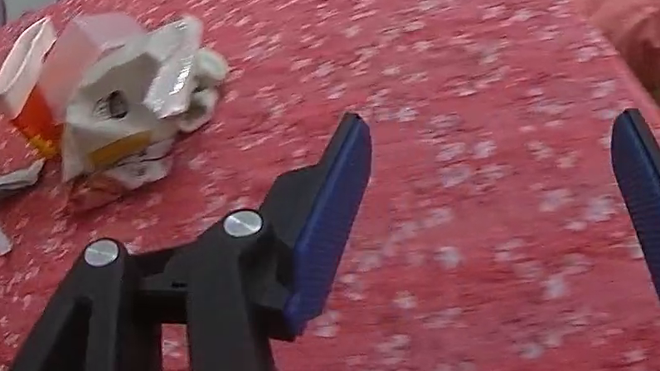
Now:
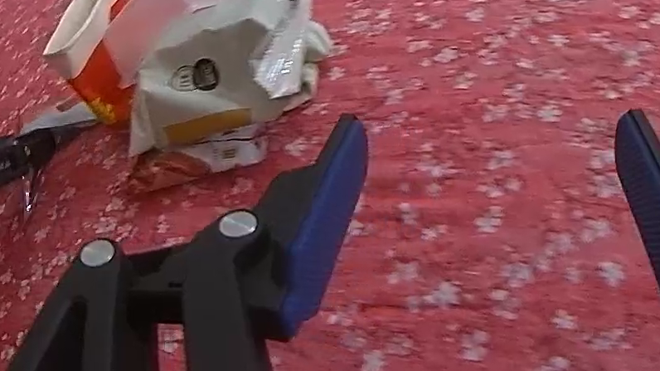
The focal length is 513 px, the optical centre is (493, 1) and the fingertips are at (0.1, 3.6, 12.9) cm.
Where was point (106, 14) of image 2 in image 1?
[39, 61]
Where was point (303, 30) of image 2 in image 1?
[190, 58]
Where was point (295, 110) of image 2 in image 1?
[198, 130]
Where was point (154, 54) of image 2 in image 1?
[77, 91]
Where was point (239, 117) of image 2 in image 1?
[142, 139]
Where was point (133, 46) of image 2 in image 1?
[61, 87]
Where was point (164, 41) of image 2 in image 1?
[84, 79]
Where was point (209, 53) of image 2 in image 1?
[118, 86]
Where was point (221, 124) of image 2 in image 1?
[131, 146]
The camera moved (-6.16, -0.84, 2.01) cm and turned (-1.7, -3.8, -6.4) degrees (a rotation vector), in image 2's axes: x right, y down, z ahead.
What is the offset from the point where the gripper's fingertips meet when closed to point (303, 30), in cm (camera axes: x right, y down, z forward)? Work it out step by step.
Match in image 1: (190, 58)
Lens distortion: too large to triangulate
Depth by eye: about 24.1 cm
Right of the camera: about -9.4 cm
Down from the camera: about 1.4 cm
From the fingertips = (right, down, depth) - fingertips = (-9.4, 1.4, 24.1) - (0.1, 3.6, 12.9) = (-9.5, -2.2, 11.2) cm
Between the fingers? no
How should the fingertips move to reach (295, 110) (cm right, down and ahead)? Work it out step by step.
Match in image 1: (198, 130)
Lens distortion: too large to triangulate
Depth by eye: about 26.2 cm
Right of the camera: about -10.9 cm
Down from the camera: about 6.0 cm
From the fingertips = (right, down, depth) - fingertips = (-10.9, 6.0, 26.2) - (0.1, 3.6, 12.9) = (-11.0, 2.4, 13.3) cm
Between the fingers? no
